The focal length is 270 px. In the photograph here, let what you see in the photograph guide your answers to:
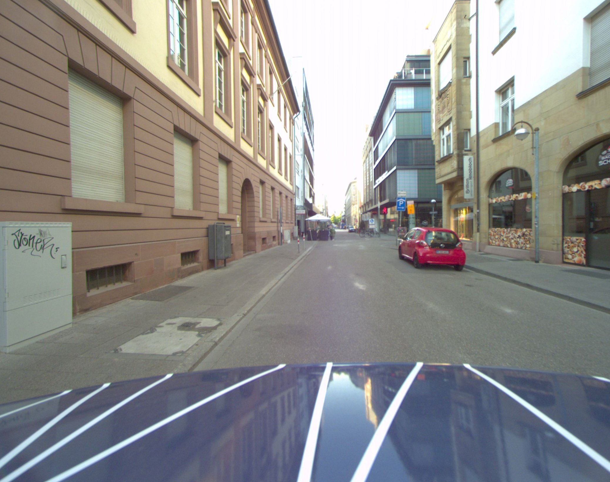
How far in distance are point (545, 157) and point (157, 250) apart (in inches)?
471

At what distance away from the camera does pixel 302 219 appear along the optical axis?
34.3 m

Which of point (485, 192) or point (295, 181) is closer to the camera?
point (485, 192)

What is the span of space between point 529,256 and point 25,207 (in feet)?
43.0

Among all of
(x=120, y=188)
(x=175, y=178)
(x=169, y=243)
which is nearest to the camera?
(x=120, y=188)

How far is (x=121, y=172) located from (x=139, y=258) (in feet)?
5.82

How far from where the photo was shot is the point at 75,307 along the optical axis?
4613 millimetres

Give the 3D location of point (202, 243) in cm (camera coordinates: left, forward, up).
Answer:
(312, 860, -6)

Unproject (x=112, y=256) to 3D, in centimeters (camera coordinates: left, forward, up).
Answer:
(350, 529, -27)

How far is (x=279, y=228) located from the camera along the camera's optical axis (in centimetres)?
2015

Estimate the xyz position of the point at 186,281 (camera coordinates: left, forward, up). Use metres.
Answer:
(3.19, 7.76, -1.10)

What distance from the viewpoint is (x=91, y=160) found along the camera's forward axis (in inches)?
203

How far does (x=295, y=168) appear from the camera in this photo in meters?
28.5

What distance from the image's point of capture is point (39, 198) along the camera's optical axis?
161 inches

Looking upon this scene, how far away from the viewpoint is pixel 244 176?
12.5 meters

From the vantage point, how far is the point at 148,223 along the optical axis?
20.6 feet

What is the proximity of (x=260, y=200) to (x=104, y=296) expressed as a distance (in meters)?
11.3

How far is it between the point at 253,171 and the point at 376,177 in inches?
1256

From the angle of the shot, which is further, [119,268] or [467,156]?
[467,156]

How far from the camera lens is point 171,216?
699cm

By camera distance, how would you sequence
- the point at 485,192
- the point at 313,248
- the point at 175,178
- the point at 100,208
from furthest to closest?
the point at 313,248, the point at 485,192, the point at 175,178, the point at 100,208

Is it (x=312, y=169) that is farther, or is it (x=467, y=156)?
(x=312, y=169)

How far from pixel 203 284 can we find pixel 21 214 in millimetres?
4125
